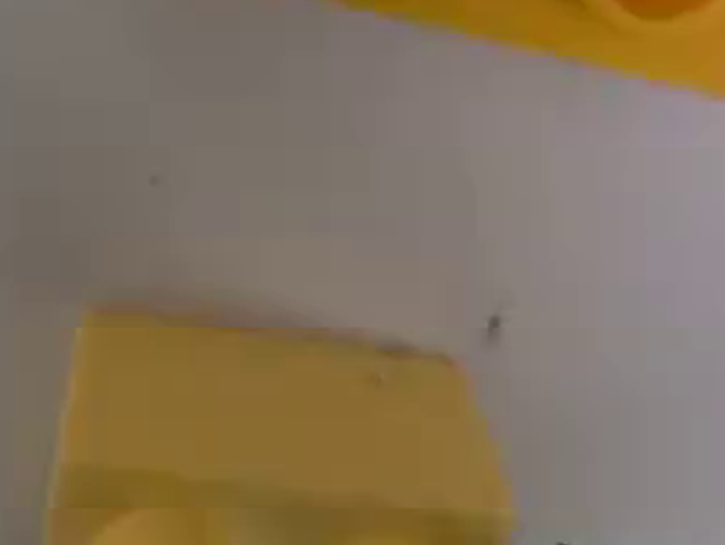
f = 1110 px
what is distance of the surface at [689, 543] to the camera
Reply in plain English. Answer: Looks like 0.112 m.
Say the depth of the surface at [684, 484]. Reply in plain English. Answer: Its depth is about 0.107 m.
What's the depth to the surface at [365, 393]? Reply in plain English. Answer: Maybe 0.089 m.
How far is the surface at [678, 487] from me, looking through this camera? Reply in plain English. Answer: Approximately 0.108 m.
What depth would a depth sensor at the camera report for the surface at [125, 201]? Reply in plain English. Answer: Roughly 0.085 m.
